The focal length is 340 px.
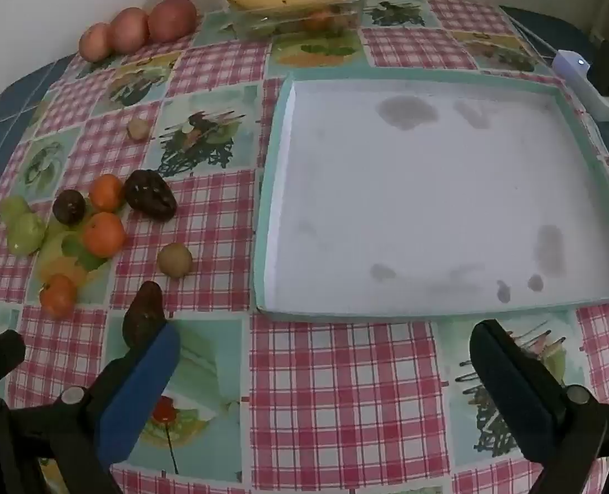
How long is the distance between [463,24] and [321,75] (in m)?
0.287

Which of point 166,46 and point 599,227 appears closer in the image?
point 599,227

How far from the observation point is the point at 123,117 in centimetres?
35.5

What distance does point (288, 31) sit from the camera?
15.43 inches

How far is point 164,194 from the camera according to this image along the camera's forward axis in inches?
10.60

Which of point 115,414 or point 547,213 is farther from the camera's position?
point 547,213

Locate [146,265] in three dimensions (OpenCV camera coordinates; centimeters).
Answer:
(-13.2, 1.7, 26.2)

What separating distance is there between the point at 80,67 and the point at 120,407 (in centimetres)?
65.0

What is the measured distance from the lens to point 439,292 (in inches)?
8.81

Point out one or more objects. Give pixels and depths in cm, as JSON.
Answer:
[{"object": "white tray", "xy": [269, 198], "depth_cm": 24.4}]

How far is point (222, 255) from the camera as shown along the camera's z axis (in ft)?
0.849

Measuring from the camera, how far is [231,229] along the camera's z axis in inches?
10.58

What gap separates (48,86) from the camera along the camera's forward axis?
1.487 ft

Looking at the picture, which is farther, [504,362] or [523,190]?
[523,190]

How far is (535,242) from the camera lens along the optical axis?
228mm

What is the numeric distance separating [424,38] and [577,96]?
8.54 inches

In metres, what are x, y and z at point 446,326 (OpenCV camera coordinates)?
(0.096, 0.056, 0.214)

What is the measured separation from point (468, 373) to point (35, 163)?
0.540 meters
